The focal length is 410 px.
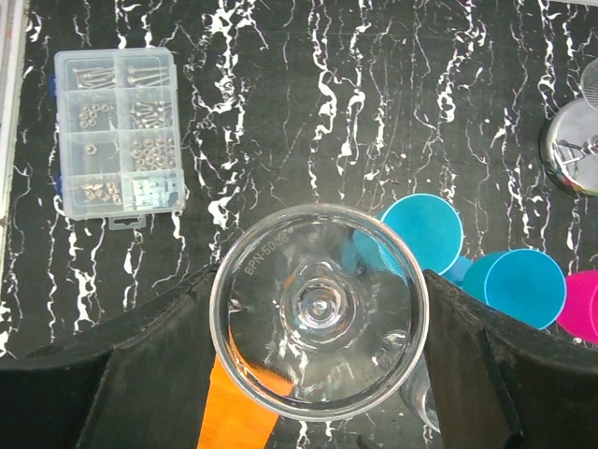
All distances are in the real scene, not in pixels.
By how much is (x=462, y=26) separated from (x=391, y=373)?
0.59 meters

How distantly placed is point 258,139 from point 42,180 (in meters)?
0.28

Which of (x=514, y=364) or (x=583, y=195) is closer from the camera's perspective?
(x=514, y=364)

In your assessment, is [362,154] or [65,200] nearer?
[65,200]

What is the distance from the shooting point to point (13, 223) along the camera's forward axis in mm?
521

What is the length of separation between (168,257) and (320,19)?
0.38 metres

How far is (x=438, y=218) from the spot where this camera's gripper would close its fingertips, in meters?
0.28

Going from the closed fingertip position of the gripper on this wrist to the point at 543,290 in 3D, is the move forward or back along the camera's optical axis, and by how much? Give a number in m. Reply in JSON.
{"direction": "forward", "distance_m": 0.255}

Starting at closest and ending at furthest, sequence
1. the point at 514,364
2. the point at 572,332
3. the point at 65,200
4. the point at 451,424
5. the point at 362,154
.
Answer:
the point at 514,364, the point at 451,424, the point at 572,332, the point at 65,200, the point at 362,154

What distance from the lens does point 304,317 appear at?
139mm

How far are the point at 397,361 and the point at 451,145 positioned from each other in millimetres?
490

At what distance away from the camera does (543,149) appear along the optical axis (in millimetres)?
558

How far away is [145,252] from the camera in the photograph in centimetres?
52.5

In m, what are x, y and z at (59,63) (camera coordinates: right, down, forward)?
(-0.284, -0.192, 0.498)

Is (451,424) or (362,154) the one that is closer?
(451,424)

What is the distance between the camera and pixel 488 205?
1.808 feet

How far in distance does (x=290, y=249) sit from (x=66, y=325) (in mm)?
483

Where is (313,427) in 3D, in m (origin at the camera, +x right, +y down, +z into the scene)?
(0.019, 0.262, 0.517)

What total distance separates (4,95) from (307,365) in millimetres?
605

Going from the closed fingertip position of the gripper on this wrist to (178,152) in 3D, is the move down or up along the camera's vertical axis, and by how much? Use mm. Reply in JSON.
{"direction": "up", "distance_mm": 107}

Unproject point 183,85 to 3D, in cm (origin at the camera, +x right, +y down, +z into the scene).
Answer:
(-15.1, -18.3, 54.4)

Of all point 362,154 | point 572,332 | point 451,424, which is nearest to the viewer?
point 451,424

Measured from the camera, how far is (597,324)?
434 mm

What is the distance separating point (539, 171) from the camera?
0.56m

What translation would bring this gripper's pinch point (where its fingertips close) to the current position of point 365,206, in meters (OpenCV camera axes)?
(0.083, -0.044, 0.394)

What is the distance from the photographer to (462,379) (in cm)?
9.7

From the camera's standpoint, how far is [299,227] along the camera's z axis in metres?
0.14
